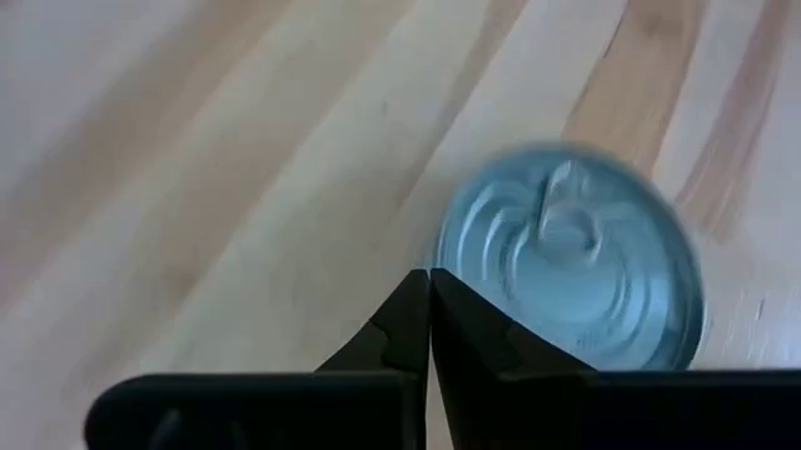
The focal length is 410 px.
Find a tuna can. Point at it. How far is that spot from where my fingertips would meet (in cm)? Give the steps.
Where the fingertips would meet: pixel (437, 292), depth ≈ 10.9 cm
Tuna can: pixel (563, 243), depth ≈ 12.9 cm
Forward = object depth - fingertip depth = 12.9 - 10.9 = 2.0 cm
Right of the fingertips ≈ 4.2 cm
Down from the fingertips ≈ -1.2 cm
Distance = √(forward² + right² + down²) = √(2.0² + 4.2² + (-1.2)²) = 4.8 cm
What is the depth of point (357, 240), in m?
0.152
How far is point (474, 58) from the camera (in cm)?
18.8
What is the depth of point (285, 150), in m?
0.160
